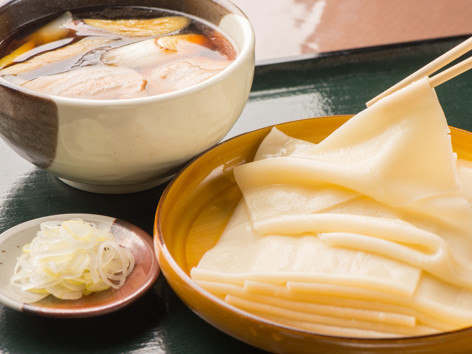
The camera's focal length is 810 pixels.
Input: How long would the sliced white leek at (x=70, y=262) be if I held it up to a ruler? Measure in centimeters. Tell me briefly.
Output: It measures roughly 6.4 centimetres.
